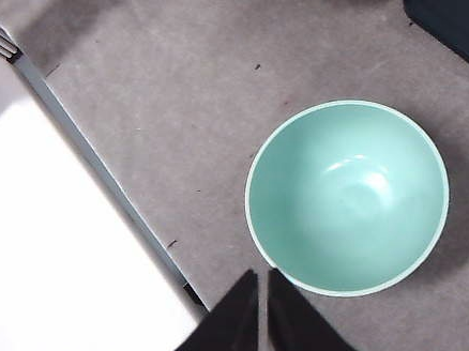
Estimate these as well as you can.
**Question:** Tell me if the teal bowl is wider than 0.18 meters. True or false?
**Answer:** False

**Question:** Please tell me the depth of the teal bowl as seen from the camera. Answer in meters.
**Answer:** 0.331 meters

